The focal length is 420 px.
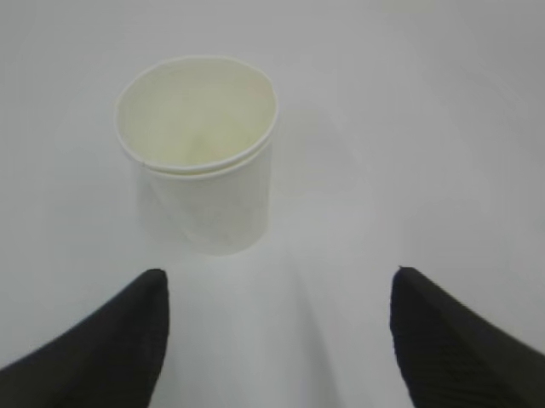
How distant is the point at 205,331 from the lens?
0.209 metres

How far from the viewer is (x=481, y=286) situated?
0.215 m

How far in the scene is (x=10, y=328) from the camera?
0.216 metres

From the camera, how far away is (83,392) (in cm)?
7.2

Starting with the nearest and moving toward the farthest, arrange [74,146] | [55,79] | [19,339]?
[19,339] < [74,146] < [55,79]

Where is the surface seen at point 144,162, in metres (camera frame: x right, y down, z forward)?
(-0.050, -0.011, 0.164)

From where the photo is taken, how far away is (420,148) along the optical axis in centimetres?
27.4

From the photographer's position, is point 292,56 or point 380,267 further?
point 292,56

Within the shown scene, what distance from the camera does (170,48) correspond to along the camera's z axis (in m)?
0.362

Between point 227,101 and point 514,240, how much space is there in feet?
0.564

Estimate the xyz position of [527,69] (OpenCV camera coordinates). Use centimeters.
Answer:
(19.0, -9.0, 31.5)

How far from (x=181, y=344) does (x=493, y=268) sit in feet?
0.538

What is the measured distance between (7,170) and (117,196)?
8.5 centimetres

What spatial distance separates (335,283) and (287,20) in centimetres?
25.5

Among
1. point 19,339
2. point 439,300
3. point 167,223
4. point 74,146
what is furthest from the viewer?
point 74,146

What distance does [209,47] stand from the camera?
35.9 centimetres

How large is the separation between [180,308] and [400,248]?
122mm

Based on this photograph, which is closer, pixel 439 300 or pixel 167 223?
pixel 439 300

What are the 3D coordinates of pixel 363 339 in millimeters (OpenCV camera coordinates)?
(43, 72, 202)

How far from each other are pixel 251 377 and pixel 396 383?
65mm

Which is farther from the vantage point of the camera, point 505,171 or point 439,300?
point 505,171

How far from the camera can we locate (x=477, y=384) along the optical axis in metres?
0.077

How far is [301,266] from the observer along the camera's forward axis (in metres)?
0.228
